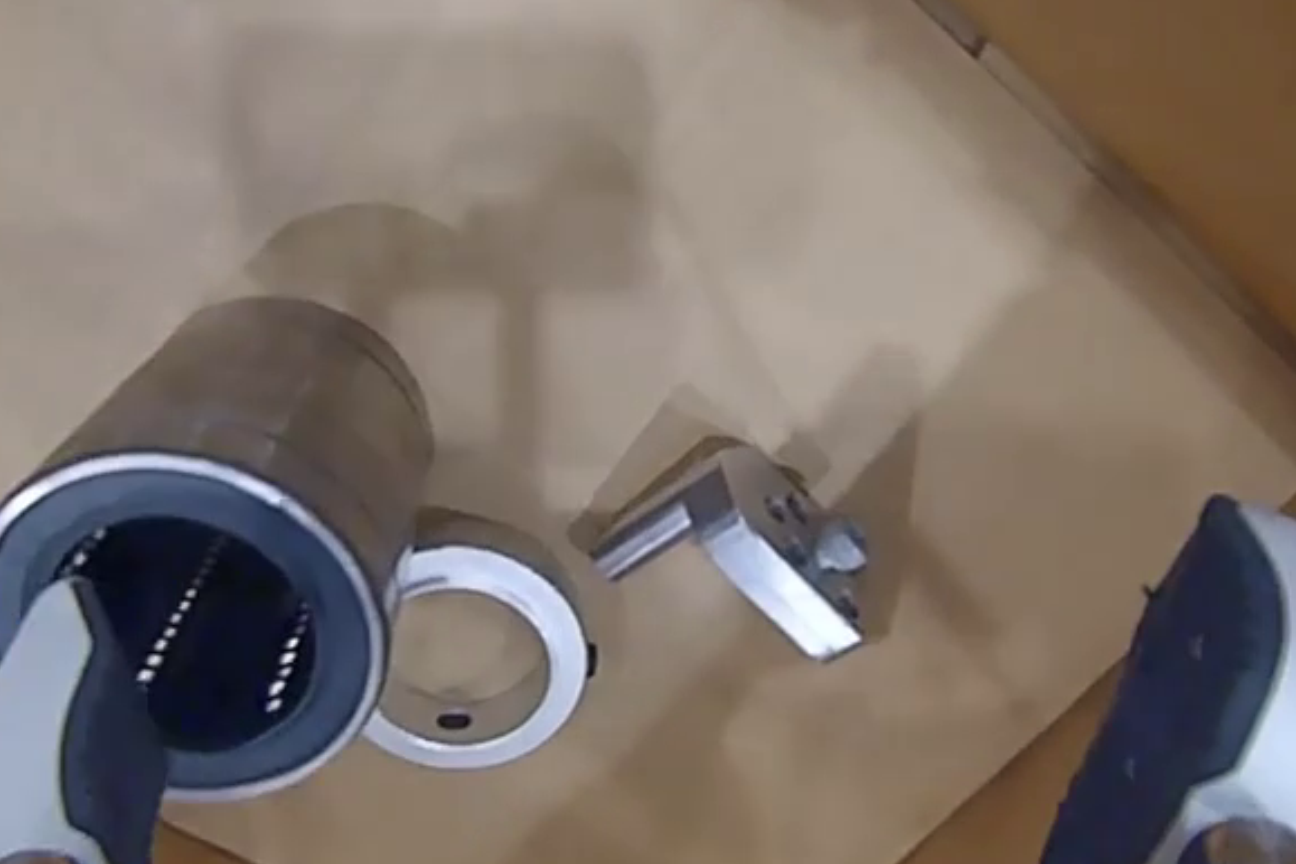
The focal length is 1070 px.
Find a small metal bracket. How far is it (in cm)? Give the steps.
Location: (753, 553)
Endpoints: (639, 495), (856, 583)
Size in pixels = sqrt((856 - 639)**2 + (583 - 495)**2) = 234 px
Actual size ~ 4.3 cm
Distance = focal length * actual size / size in pixels = 1070 * 4.3 / 234 = 19.7 cm
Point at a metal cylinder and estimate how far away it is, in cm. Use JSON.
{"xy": [256, 471], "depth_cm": 12.4}
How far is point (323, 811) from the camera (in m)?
0.23
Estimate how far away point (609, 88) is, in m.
0.17
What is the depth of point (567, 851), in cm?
24.0
